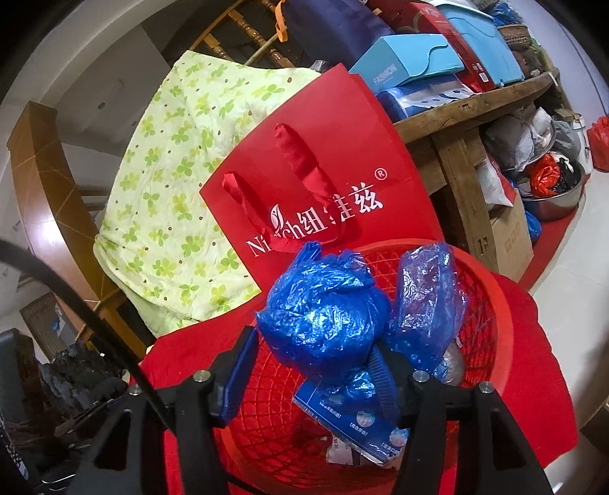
Compared with 30 mm, is the blue plastic bag at [322, 318] narrower? (yes/no) -> No.
The blue box at [369, 433] won't move. To reach it, does the blue plastic bag at [322, 318] go up or down in the image? -> down
